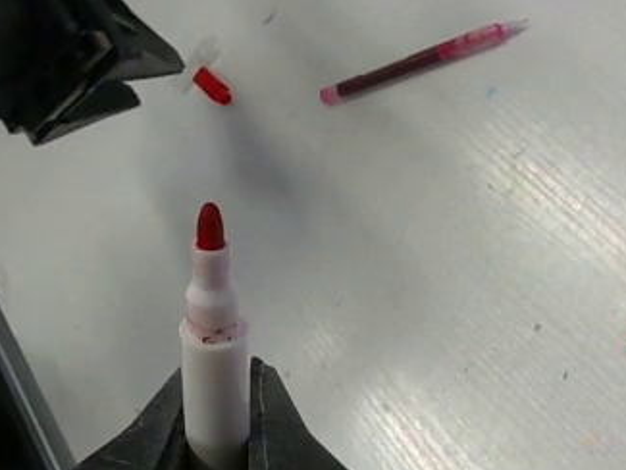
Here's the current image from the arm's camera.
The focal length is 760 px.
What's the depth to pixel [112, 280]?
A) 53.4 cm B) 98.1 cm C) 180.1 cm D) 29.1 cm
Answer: A
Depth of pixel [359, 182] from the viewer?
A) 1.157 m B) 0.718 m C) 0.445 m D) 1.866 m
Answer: C
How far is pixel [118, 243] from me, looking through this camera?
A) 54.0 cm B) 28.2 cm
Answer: A
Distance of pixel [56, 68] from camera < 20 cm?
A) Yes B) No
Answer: B
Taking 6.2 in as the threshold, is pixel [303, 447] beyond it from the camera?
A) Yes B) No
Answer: B
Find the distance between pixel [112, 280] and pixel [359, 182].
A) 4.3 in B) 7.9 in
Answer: B
